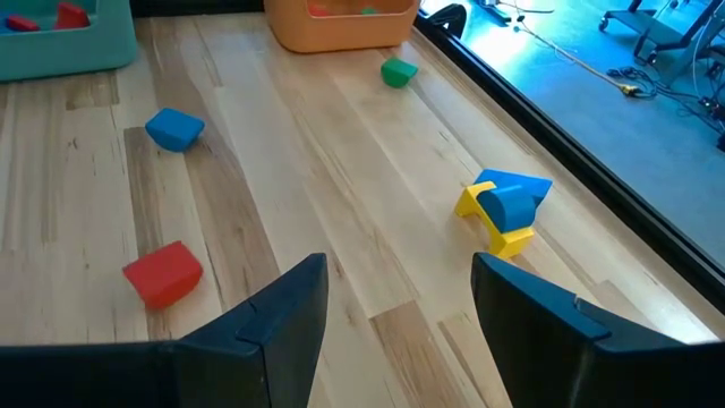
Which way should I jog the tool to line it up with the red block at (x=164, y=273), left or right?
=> left
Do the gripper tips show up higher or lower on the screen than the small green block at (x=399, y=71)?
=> lower
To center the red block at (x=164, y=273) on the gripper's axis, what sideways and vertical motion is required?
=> left 140 millimeters, then down 66 millimeters
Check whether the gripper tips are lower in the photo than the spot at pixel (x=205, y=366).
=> no
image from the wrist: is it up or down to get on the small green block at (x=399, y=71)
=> up
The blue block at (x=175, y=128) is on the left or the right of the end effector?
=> left
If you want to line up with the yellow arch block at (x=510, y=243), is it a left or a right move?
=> right
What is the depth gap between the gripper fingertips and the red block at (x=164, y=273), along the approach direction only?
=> about 105 millimeters
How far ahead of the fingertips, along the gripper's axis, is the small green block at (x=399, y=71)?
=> about 363 millimeters
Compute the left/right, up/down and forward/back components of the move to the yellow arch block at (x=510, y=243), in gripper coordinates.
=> right 96 millimeters, then down 71 millimeters, then forward 158 millimeters
